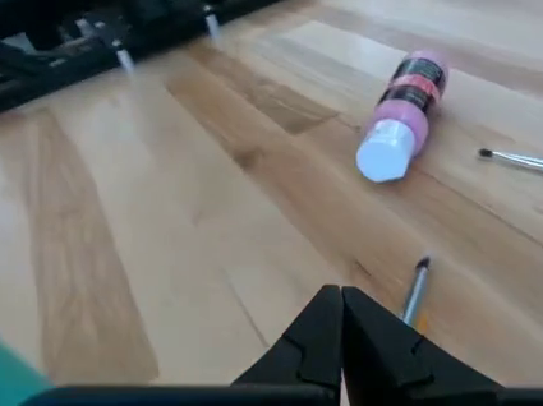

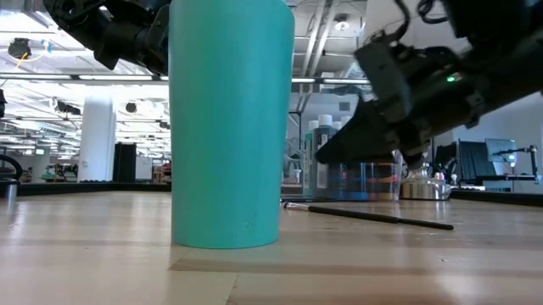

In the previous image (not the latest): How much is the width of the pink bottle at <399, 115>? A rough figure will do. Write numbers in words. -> Thirty-one millimetres.
